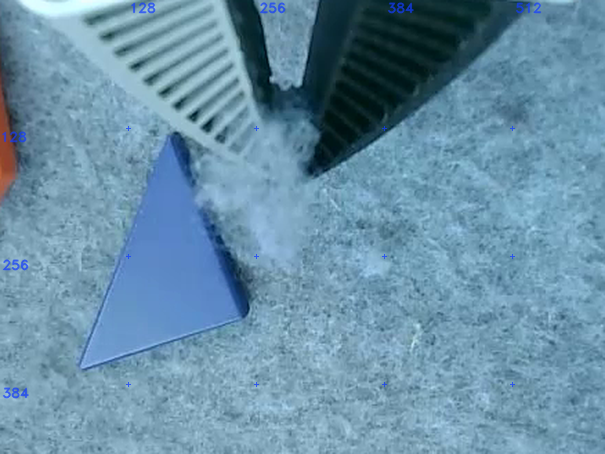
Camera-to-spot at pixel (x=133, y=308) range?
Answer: 145 mm
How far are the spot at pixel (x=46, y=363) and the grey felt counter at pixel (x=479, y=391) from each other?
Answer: 110 mm
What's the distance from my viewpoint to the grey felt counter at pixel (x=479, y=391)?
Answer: 152 mm
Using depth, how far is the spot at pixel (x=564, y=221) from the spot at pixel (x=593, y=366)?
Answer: 35 mm
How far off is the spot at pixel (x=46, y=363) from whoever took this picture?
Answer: 157 mm
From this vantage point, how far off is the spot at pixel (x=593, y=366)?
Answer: 150 mm
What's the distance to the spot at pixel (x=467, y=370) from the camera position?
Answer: 151 mm
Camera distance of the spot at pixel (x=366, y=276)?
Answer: 148 mm
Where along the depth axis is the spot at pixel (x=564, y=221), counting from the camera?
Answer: 144 mm
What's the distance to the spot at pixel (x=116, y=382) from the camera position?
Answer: 157 mm
